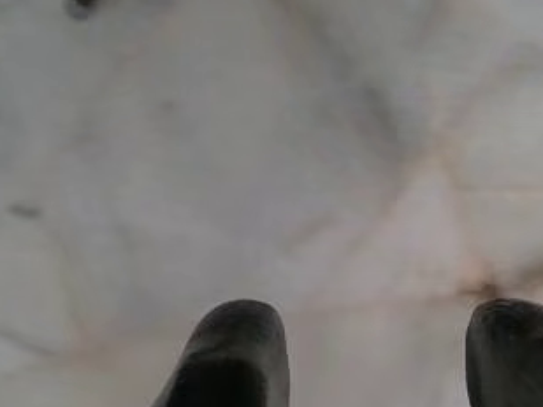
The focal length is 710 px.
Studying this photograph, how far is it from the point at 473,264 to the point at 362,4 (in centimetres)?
30.4

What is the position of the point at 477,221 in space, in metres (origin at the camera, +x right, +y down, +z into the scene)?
(0.186, 0.018, 0.646)

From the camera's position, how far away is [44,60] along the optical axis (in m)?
0.805

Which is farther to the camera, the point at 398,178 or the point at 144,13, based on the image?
the point at 144,13

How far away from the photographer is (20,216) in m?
0.739

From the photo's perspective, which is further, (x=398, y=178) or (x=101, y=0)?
(x=101, y=0)

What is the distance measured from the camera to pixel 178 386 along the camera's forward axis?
6.8 centimetres

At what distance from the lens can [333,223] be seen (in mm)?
667

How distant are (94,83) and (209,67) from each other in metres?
0.127

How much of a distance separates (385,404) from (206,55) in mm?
410

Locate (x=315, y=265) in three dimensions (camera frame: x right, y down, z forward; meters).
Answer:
(0.040, 0.058, 0.656)

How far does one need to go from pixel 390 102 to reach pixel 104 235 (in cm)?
30.7

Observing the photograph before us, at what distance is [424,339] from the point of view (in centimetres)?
62.4

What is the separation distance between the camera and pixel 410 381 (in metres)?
0.616

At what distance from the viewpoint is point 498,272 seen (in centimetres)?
63.1

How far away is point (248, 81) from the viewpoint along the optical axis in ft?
2.484

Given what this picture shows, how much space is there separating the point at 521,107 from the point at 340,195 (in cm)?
18.6

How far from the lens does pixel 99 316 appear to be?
66.9cm

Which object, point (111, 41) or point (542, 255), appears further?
point (111, 41)

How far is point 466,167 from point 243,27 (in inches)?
11.43

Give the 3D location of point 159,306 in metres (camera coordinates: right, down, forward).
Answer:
(-0.105, 0.097, 0.664)
